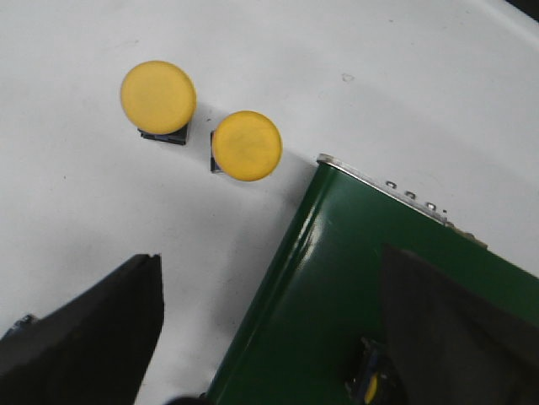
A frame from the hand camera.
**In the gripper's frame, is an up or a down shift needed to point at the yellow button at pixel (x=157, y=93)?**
up

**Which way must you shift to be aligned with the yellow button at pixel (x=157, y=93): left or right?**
left

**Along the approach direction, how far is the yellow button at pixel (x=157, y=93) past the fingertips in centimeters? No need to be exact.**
about 12 centimeters

